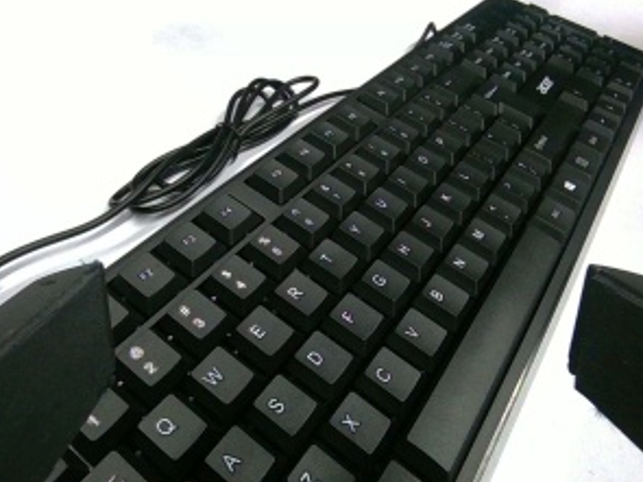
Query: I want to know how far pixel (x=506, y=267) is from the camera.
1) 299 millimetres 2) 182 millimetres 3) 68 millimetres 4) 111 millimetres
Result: 2
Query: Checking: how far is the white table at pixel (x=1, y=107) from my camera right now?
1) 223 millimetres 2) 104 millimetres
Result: 1
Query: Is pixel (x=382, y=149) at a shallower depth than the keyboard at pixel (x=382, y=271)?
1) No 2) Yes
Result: 1
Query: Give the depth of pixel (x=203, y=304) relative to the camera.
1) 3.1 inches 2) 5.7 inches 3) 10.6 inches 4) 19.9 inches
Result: 2
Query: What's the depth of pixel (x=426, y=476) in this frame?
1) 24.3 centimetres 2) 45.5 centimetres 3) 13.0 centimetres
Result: 3
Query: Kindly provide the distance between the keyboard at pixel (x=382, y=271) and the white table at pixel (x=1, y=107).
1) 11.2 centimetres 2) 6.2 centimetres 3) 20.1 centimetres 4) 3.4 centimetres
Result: 3
